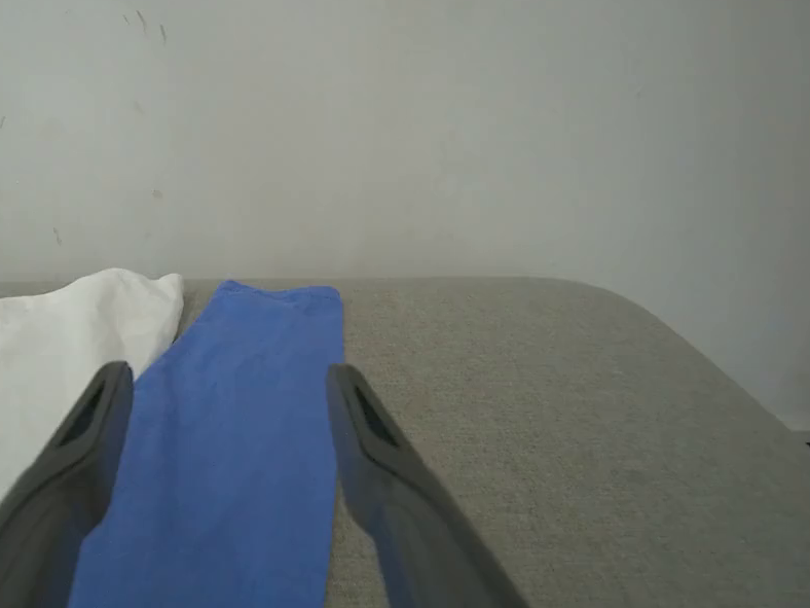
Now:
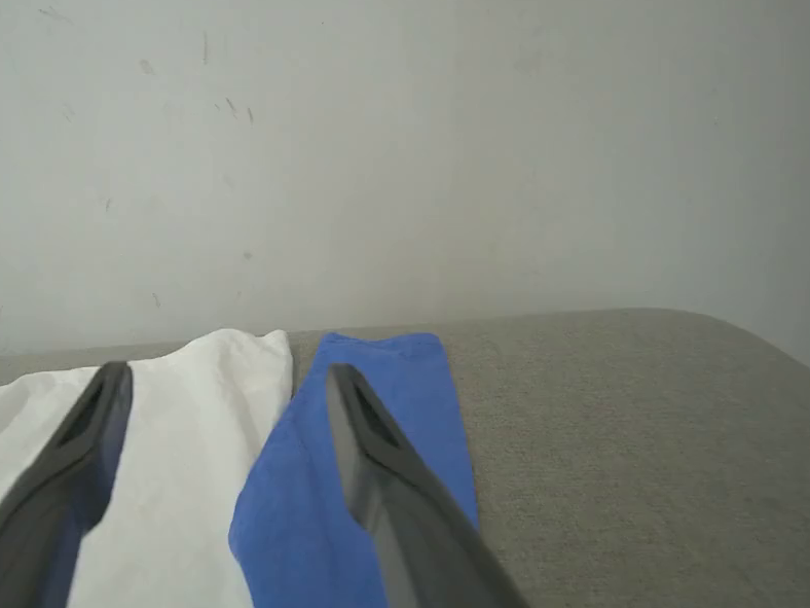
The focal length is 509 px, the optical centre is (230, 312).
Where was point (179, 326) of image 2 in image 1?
[82, 266]
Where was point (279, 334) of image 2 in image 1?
[173, 278]
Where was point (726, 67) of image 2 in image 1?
[655, 37]
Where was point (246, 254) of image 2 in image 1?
[155, 192]
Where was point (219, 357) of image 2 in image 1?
[101, 297]
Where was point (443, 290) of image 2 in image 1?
[357, 247]
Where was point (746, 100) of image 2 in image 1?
[670, 74]
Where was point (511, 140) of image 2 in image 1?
[436, 92]
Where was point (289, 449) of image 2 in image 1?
[152, 397]
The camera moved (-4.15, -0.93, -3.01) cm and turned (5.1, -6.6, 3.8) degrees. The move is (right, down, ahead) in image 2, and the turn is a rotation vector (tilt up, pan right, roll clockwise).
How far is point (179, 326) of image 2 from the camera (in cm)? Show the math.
In image 1: (82, 266)
Lens distortion: small
With the camera's turn undone = (82, 266) rotated by (-5.1, 6.6, -3.8) degrees = (143, 320)
Parallax in x = 143 - 179 = -36 px
Pixels from centre = 143 - 230 = -87 px
Depth = (focal length * move right - pixels from centre * move ahead) / parallax = (509 * (-4.15) - (-87) * (-3.01)) / (-36) = (-2112.35 - 261.87) / (-36) = -2374.22 / (-36) = 66.0 cm
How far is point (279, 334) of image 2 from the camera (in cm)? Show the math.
In image 1: (173, 278)
Lens distortion: small
With the camera's turn undone = (173, 278) rotated by (-5.1, 6.6, -3.8) degrees = (231, 325)
Parallax in x = 231 - 279 = -48 px
Pixels from centre = 231 - 230 = 1 px
Depth = (focal length * move right - pixels from centre * move ahead) / parallax = (509 * (-4.15) - 1 * (-3.01)) / (-48) = (-2112.35 - (-3.01)) / (-48) = -2109.34 / (-48) = 43.9 cm
